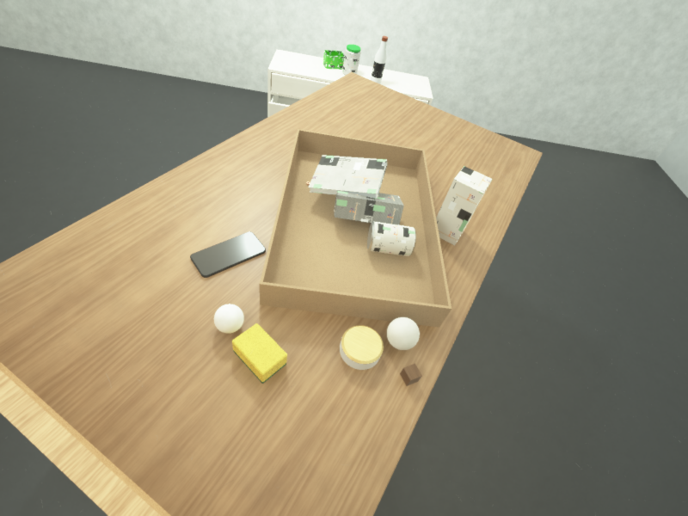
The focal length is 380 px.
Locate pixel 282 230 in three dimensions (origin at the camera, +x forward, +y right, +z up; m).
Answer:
(0.963, -0.157, 0.071)

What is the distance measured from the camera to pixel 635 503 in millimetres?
1414

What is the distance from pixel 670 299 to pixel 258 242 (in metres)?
2.458

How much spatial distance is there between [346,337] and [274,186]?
0.528m

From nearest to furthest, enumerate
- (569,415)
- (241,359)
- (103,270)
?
1. (241,359)
2. (103,270)
3. (569,415)

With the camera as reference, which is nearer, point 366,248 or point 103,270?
point 103,270

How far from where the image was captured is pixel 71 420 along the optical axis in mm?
613

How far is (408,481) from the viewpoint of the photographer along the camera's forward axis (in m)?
1.345

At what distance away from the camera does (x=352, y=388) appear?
28.37 inches

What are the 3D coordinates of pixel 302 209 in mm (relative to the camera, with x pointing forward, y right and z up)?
(1026, -113, 132)

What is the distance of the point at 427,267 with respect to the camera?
0.957m

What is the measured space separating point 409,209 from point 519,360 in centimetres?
109.0

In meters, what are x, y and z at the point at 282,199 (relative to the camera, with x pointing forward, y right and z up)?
(0.932, -0.152, 0.146)

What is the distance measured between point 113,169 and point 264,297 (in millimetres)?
1898

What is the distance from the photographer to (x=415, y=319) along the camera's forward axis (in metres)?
0.825

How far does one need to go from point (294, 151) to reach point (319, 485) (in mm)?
830

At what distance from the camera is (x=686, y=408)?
5.642 feet

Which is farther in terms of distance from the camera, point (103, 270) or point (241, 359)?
point (103, 270)

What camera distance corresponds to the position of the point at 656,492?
1.453 m

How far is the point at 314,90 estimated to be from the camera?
2030 millimetres

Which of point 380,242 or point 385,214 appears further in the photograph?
point 385,214

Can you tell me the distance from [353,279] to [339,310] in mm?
105

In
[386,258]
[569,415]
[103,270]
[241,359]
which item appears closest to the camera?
[241,359]
